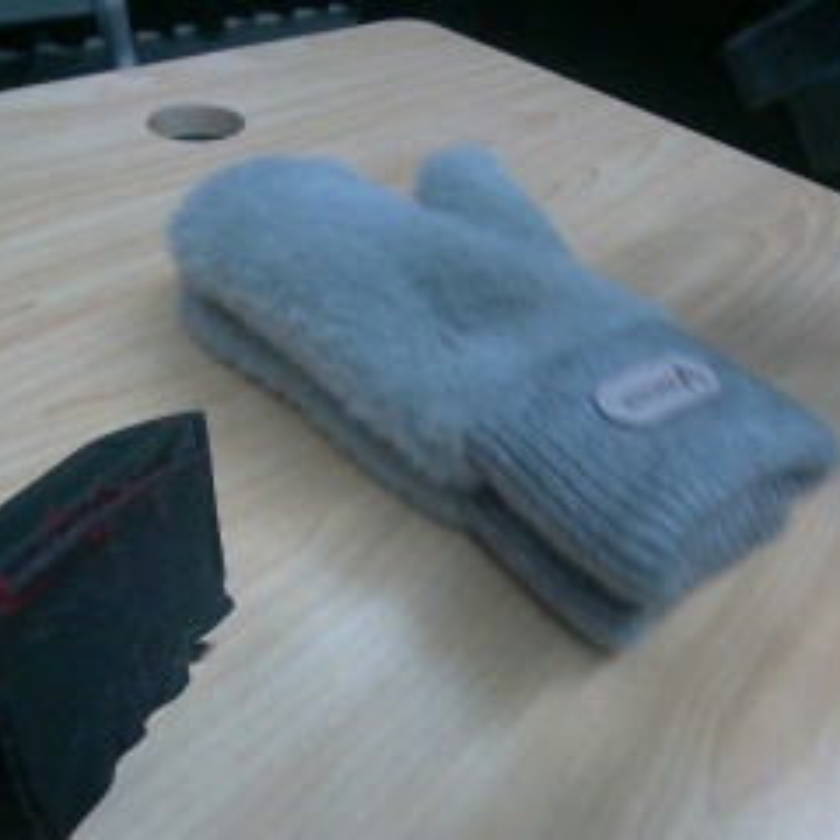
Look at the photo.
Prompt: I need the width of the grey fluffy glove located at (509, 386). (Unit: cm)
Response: 9.0

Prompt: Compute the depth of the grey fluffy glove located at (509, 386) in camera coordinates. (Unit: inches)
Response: 7.8

